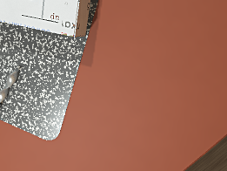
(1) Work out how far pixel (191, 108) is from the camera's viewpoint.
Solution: Approximately 0.271 m.
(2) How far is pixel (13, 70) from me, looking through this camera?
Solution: About 0.311 m.
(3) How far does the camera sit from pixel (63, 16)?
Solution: Approximately 0.256 m.
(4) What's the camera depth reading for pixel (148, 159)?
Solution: It's about 0.292 m away.
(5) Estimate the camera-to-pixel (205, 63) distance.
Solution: 0.260 m from the camera.
